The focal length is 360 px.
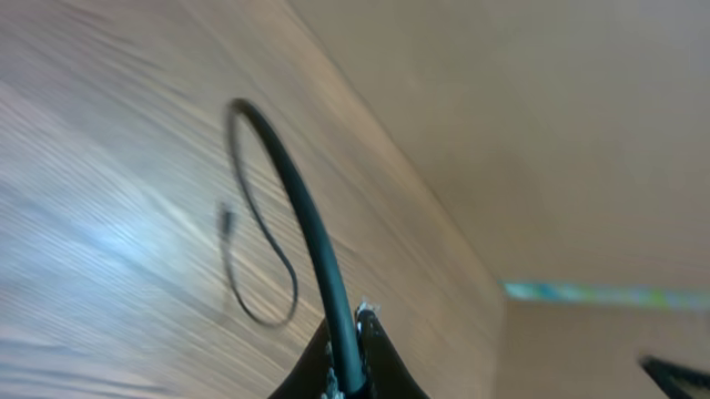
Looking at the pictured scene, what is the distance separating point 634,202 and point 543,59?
34.6cm

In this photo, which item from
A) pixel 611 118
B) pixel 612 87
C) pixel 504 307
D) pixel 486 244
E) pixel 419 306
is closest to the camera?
pixel 612 87

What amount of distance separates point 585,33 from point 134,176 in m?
0.578

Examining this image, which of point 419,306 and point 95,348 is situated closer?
point 95,348

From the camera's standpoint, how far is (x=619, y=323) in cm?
85.1

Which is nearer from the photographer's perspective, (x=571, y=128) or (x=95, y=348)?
(x=95, y=348)

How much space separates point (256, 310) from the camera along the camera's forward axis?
1.531ft

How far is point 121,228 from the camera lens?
0.367 metres

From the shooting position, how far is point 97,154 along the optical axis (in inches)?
14.16

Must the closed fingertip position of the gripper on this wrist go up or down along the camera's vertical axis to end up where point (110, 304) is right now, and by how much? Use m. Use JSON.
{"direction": "down", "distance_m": 0.069}

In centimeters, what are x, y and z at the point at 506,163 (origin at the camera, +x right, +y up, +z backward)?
(28.5, 7.1, -68.4)

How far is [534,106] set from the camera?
57.5cm

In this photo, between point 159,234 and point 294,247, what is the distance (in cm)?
18.4

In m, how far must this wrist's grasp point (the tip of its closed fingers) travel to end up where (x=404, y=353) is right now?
0.639

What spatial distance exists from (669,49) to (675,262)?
498 mm

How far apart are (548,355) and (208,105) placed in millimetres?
945

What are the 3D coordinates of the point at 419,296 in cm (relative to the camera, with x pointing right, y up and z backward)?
(12.9, -19.5, -73.4)

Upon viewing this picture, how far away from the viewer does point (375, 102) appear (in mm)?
677

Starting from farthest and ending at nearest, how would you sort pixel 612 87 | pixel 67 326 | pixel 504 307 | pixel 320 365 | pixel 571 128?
pixel 504 307 → pixel 571 128 → pixel 612 87 → pixel 67 326 → pixel 320 365

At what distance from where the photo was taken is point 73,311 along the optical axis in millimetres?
331

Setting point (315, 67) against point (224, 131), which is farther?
point (315, 67)

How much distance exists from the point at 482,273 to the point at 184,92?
813mm

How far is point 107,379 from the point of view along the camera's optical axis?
342mm

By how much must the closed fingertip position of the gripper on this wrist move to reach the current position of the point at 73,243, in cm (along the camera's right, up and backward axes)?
(-26.6, -0.7, -24.2)

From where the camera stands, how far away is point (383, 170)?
2.288ft

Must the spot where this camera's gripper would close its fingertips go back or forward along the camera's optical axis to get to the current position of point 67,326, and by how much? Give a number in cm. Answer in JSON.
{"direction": "forward", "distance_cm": 23.1}

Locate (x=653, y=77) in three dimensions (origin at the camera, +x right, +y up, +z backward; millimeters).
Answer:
(402, 167, -481)
